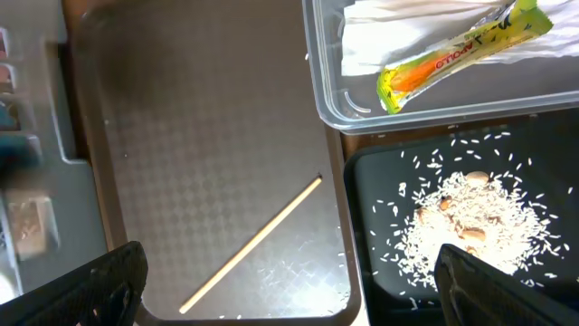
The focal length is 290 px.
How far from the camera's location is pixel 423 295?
286 millimetres

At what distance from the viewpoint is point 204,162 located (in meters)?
0.34

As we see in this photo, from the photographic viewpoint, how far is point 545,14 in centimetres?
22.0

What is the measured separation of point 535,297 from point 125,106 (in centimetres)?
39.4

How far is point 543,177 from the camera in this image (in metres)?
0.26

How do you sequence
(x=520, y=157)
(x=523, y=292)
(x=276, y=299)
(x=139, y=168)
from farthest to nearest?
(x=139, y=168) > (x=276, y=299) > (x=520, y=157) > (x=523, y=292)

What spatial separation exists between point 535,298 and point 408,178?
9.08 inches

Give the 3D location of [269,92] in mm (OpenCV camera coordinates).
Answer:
(-19, -73, 310)

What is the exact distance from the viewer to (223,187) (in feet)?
1.09

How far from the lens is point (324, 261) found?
0.31 meters

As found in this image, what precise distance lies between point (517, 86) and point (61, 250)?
0.49 metres

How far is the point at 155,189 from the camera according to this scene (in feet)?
1.16

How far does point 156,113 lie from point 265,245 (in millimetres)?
198

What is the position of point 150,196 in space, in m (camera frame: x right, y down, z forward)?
(-0.165, 0.042, 0.355)

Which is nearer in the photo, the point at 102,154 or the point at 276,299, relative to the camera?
the point at 276,299

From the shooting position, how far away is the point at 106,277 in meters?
0.07

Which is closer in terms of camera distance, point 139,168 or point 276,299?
point 276,299

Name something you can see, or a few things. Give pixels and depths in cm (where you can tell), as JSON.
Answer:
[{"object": "wrapper", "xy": [462, 50], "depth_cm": 24.2}, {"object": "black tray", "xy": [362, 181], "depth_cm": 29.5}, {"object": "clear tub", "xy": [326, 100]}]
